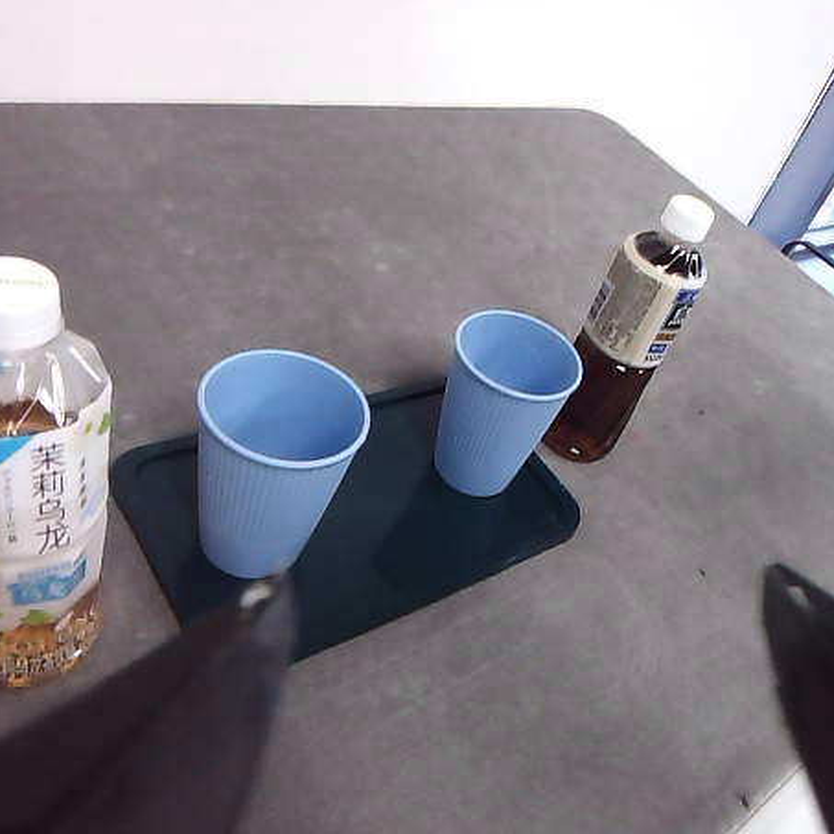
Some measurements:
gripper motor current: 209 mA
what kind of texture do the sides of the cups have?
fine vertical ribs
What forward advance puts the fingertips level with the dark bottle located at x=636, y=328 in millimetres?
431
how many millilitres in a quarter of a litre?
250 millilitres
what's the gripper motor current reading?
209 mA
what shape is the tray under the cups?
rectangle with rounded corners
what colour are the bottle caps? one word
white
